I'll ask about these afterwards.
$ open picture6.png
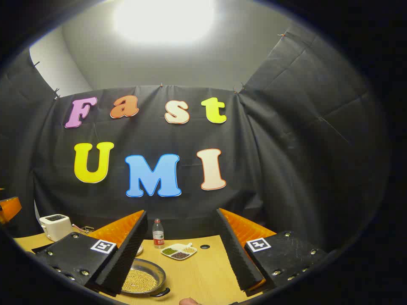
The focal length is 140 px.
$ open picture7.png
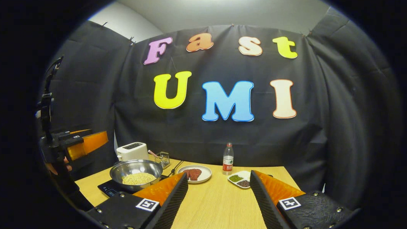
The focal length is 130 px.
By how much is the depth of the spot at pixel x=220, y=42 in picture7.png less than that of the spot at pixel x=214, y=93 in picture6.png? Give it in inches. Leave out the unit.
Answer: 11.3
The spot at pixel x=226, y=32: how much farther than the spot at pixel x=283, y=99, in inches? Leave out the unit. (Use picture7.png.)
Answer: 6.1
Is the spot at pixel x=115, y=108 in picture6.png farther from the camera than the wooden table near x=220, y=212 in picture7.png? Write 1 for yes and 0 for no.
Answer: 1
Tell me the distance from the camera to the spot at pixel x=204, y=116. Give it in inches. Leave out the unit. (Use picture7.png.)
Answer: 33.5
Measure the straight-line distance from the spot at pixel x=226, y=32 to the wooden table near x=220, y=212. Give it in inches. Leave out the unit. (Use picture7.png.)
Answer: 53.5
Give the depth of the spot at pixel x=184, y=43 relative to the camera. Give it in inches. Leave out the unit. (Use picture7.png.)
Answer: 36.1
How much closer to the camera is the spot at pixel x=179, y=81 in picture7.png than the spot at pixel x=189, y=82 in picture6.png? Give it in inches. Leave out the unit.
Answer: 57.3
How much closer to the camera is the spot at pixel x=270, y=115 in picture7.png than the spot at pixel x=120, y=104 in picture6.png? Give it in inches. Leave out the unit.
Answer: 6.3
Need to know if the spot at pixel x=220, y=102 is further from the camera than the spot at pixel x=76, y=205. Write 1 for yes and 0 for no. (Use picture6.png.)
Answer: 1
